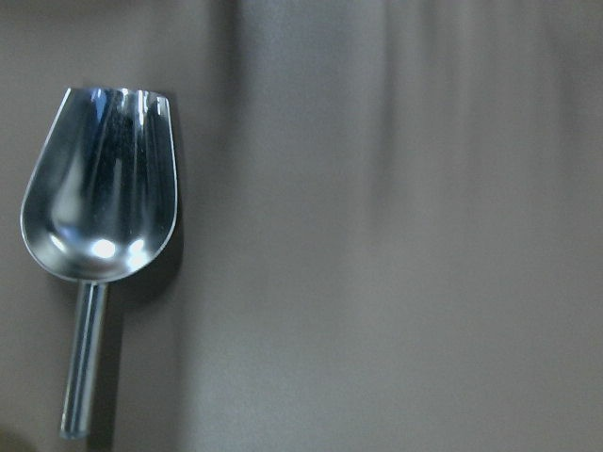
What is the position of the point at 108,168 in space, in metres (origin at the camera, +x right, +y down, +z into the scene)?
(-0.134, -0.039, 0.300)

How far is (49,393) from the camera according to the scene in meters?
0.314

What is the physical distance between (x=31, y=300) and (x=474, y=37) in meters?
0.401

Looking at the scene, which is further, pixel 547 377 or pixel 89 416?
pixel 547 377

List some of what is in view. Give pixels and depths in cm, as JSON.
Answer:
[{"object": "metal scoop", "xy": [99, 188], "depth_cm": 29.8}]

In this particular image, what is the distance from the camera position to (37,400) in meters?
0.313

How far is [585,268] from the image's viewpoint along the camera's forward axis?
1.193 ft

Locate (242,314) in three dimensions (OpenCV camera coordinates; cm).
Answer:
(-4.6, 6.9, 33.2)

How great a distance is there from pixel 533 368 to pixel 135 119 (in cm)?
36.7

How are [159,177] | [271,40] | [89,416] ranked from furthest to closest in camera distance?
[271,40], [159,177], [89,416]

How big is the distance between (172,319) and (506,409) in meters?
0.275

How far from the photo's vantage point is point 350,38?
34.8 centimetres

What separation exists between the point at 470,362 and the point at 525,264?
0.302 feet

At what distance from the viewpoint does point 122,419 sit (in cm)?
32.0

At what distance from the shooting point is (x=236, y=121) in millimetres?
336

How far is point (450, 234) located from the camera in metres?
0.352

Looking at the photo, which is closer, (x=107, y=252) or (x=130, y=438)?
(x=107, y=252)

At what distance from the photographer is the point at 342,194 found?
34.3 cm
